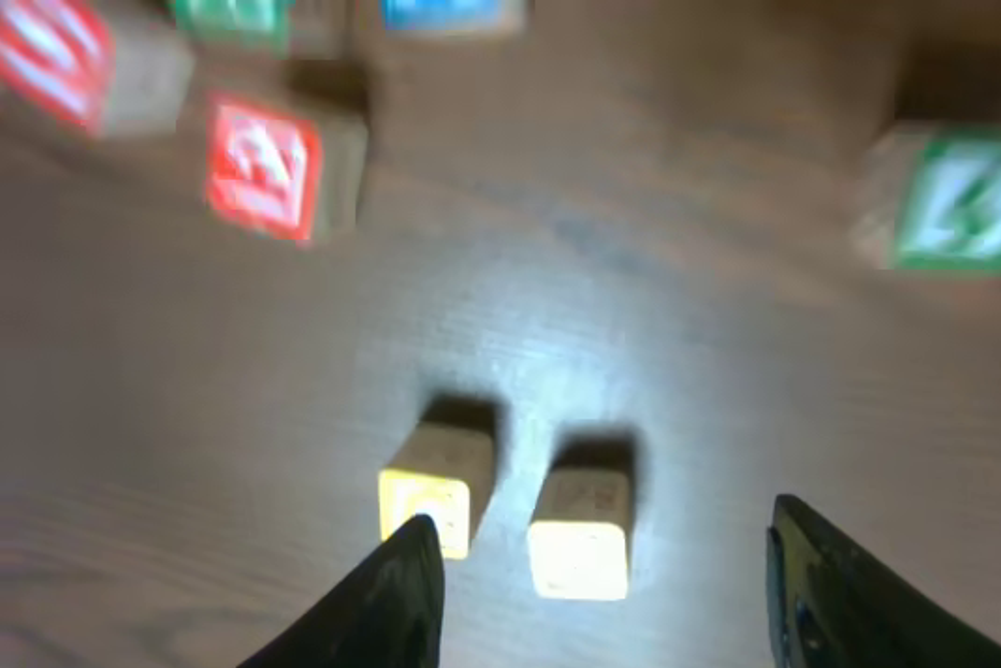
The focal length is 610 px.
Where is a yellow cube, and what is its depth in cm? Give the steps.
Pixel: (580, 545)
Opposite edges: (580, 468), (580, 599)
Size in the image = 599 − 468 = 131 px
True size ≈ 4.3 cm
Distance from the camera = focal length × true size ÷ size in the image = 610 × 4.3 ÷ 131 = 20.0 cm
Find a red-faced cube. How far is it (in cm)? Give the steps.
Pixel: (285, 150)
Opposite edges: (275, 238), (292, 107)
Size in the image = √((292 − 275)² + (238 − 107)²) = 132 px
True size ≈ 3.5 cm
Distance from the camera = focal length × true size ÷ size in the image = 610 × 3.5 ÷ 132 = 16.2 cm
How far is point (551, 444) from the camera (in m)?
0.216
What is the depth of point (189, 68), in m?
0.182
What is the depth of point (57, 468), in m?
0.250
